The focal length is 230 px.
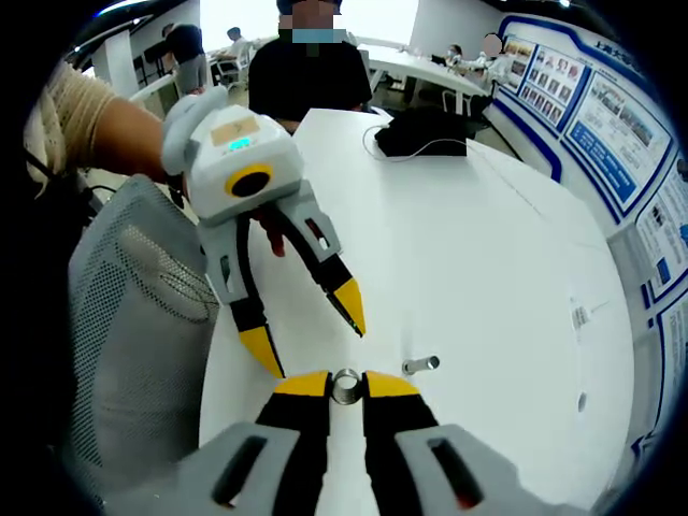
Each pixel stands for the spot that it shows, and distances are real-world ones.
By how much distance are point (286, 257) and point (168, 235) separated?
143 millimetres

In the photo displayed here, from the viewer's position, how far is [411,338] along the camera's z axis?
0.23 metres

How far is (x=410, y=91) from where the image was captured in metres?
2.38

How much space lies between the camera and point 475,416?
18.8cm

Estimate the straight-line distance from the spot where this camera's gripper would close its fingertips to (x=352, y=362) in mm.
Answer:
97

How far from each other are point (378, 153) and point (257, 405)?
0.45m

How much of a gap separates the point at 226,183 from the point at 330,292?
4.16 inches

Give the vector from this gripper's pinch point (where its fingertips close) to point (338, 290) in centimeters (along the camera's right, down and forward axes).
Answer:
(-1.1, -4.3, 4.3)

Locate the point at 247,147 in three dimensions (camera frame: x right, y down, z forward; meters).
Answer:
(-0.049, -0.057, 0.092)

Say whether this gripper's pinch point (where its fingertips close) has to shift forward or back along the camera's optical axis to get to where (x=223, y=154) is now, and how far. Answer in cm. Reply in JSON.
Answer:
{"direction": "back", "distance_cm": 3.8}

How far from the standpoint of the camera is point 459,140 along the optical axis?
41.7cm

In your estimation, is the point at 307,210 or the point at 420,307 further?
the point at 420,307

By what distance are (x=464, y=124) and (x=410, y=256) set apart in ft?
1.04

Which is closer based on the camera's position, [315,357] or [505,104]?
[315,357]

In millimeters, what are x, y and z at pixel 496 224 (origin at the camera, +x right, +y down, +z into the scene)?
(267, -75, 342)

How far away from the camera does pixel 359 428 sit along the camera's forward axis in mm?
181

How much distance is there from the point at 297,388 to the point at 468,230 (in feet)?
1.11

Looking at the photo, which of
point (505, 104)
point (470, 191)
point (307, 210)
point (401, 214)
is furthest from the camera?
point (505, 104)

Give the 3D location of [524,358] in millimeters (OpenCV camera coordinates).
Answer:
(244, 129, 224)

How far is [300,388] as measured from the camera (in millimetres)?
81

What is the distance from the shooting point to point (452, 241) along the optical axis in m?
0.31

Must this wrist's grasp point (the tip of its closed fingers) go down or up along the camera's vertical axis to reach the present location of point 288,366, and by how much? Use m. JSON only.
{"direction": "down", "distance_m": 0.039}

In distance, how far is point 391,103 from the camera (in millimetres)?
2252

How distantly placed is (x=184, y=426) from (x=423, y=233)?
0.42m

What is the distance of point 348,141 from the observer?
16.30 inches

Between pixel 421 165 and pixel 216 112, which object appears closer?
pixel 216 112

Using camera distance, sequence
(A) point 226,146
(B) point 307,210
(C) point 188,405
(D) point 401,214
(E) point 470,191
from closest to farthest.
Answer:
(A) point 226,146 → (B) point 307,210 → (C) point 188,405 → (D) point 401,214 → (E) point 470,191
